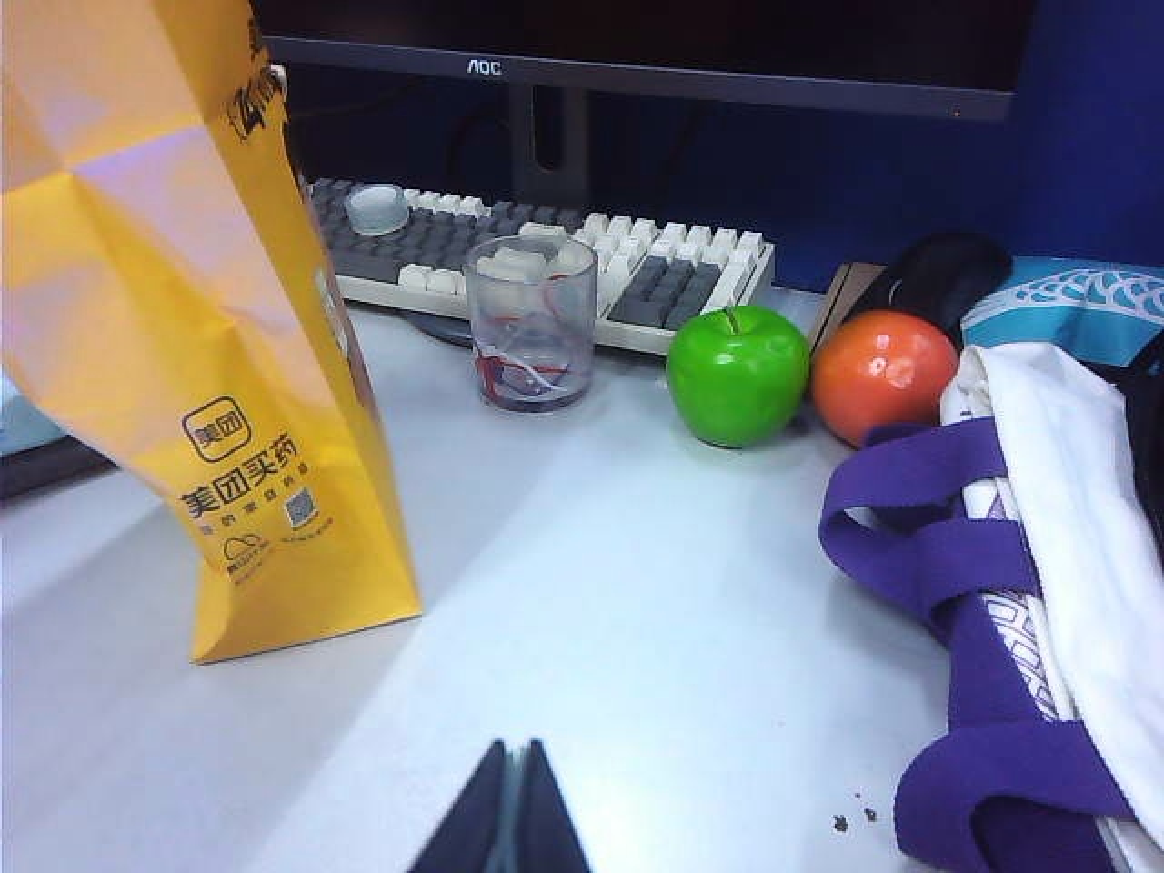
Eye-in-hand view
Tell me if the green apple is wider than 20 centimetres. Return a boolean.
false
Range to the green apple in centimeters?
Roughly 44.5 centimetres.
